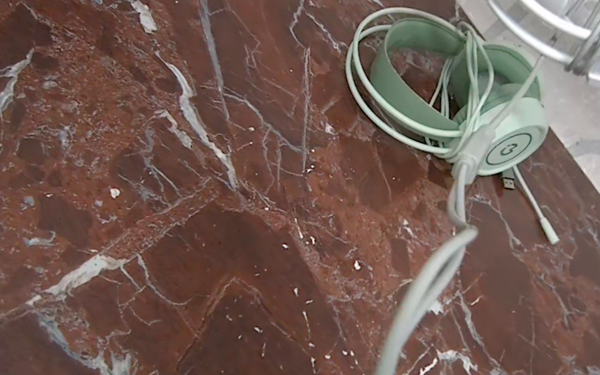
Input: What's the camera depth reading for pixel x=338, y=361? Answer in centimeters.
Output: The range from the camera to pixel x=338, y=361 is 36.5 cm.
Input: Let me know the depth of pixel x=521, y=146. Answer in centimeters.
Output: Relative to the camera, pixel x=521, y=146 sits at a depth of 48.5 cm.
Input: Find the distance between pixel x=445, y=312 and the camera. Answer in centimeters.
Output: From the lens, pixel x=445, y=312 is about 42.7 cm away.
Input: Give the depth of pixel x=495, y=207 relative to the camera. Answer in centimeters.
Output: Looking through the camera, pixel x=495, y=207 is about 51.9 cm away.
Input: Could you check if pixel x=48, y=118 is closer to the camera than 20 cm?
Output: No
Input: What is the distance between the camera and pixel x=87, y=139? Answer in centimeters.
Output: In camera coordinates, pixel x=87, y=139 has a depth of 35.2 cm.
